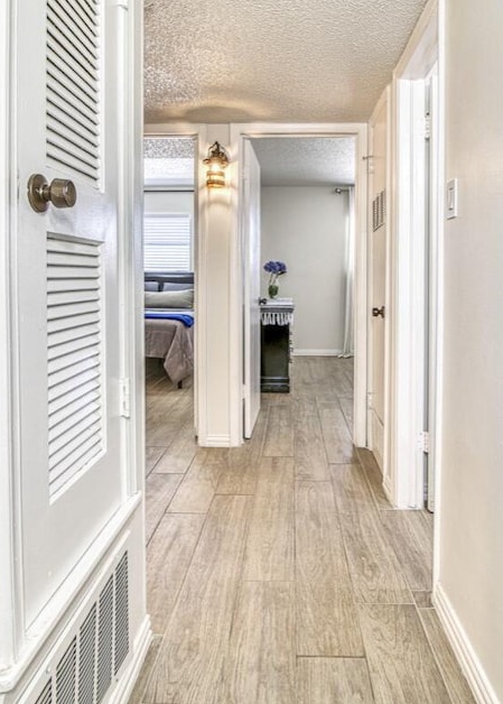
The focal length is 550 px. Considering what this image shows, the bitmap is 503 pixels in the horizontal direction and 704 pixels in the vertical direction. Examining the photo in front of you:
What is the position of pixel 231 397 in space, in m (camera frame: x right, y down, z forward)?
(-0.13, 0.29, 3.59)

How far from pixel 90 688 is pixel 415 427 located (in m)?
1.81

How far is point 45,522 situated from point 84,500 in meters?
0.20

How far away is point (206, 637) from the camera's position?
5.49 ft

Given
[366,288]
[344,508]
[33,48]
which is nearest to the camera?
[33,48]

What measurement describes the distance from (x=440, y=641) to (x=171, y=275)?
21.1ft

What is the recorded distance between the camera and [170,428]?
162 inches

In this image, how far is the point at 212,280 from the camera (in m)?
3.52

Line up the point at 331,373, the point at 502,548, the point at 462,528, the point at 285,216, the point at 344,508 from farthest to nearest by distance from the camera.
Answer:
the point at 285,216 → the point at 331,373 → the point at 344,508 → the point at 462,528 → the point at 502,548

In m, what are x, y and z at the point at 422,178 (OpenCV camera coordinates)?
(0.80, -0.81, 2.49)

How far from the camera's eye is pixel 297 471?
3129 mm

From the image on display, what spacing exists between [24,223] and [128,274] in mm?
599

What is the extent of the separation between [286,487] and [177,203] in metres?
5.66

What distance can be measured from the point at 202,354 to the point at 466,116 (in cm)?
237

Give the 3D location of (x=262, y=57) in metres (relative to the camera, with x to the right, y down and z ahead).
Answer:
(0.05, -1.30, 2.34)

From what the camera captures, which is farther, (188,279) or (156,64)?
(188,279)

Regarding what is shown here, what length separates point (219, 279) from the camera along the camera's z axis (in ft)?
11.5

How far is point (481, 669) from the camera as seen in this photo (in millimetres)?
1405

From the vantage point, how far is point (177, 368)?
18.5 ft

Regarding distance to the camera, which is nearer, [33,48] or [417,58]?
[33,48]

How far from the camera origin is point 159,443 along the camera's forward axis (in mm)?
3727

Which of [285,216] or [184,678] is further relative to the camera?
[285,216]

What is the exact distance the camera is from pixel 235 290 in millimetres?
3503
